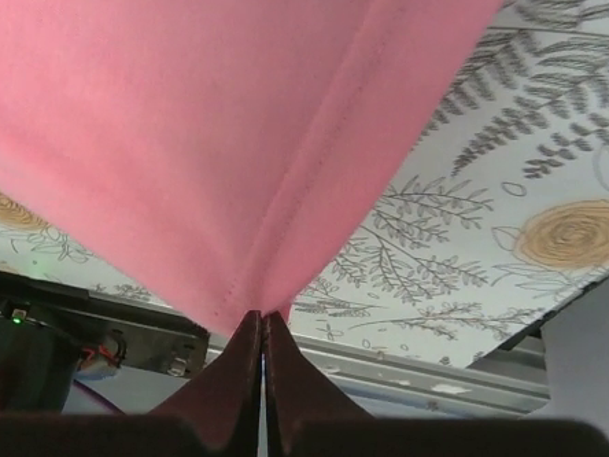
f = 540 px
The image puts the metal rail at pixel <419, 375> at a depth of 309 millimetres.
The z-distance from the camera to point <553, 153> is 162 millimetres.
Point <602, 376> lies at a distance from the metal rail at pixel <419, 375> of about 93 millimetres.
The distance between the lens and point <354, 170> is 145 millimetres.
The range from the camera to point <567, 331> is 279 millimetres.
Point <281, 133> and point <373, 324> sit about 144 millimetres from each other.
